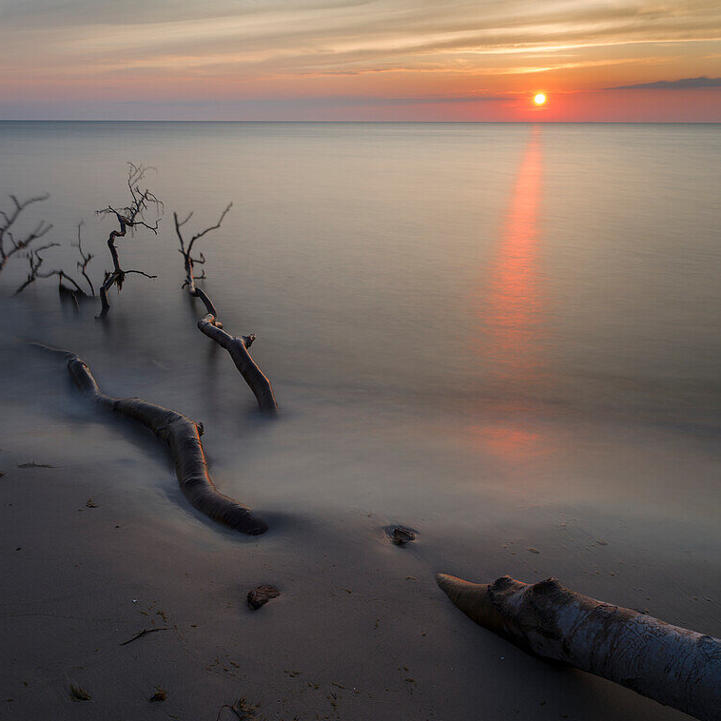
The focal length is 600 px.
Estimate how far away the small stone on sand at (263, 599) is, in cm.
489.8
